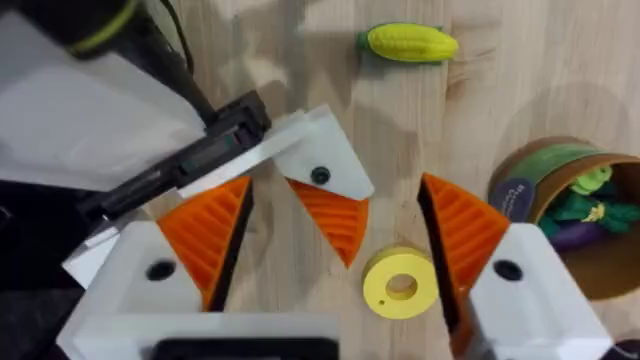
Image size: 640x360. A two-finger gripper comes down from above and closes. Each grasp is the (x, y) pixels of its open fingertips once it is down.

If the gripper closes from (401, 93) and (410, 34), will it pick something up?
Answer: No

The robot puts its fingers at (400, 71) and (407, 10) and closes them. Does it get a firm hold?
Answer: Yes

